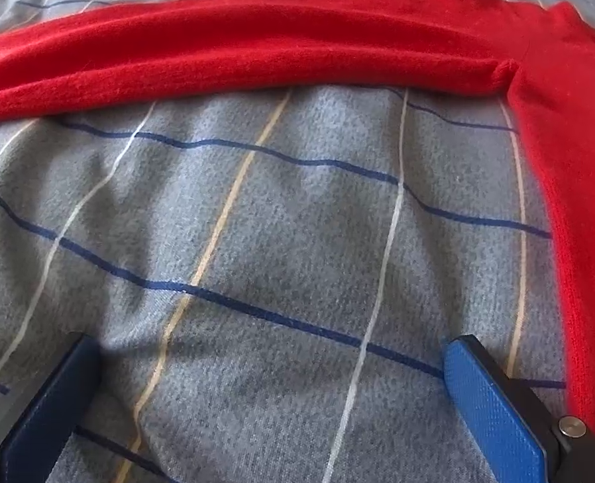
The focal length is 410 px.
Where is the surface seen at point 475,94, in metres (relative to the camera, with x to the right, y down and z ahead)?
(0.080, -0.064, 0.163)

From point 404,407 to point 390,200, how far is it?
0.198 ft

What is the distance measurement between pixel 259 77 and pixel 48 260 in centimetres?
10.1

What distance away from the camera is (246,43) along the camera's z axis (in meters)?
0.163

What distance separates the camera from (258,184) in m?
0.121

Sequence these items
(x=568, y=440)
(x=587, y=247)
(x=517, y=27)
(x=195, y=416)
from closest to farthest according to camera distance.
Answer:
(x=568, y=440) < (x=195, y=416) < (x=587, y=247) < (x=517, y=27)

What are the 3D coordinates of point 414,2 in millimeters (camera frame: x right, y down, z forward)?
(75, -147, 216)

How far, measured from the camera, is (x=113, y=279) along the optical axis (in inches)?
3.86

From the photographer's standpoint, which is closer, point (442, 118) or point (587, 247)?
point (587, 247)

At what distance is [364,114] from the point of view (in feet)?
0.462

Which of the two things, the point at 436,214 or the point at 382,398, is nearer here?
the point at 382,398

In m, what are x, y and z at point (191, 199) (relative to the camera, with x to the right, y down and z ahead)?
(-0.031, -0.012, 0.118)

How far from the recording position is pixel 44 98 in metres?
0.134

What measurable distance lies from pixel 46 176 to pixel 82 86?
0.145ft

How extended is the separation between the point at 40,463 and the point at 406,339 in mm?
88

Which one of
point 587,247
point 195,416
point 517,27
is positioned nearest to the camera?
point 195,416

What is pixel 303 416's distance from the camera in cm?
8.5

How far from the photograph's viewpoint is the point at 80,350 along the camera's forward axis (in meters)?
0.081

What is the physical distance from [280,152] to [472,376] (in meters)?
0.087

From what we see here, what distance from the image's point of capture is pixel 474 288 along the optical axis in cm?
10.6

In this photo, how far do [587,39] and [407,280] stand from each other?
1.043 feet

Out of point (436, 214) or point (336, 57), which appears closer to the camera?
point (436, 214)

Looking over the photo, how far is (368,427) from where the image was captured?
0.085 m
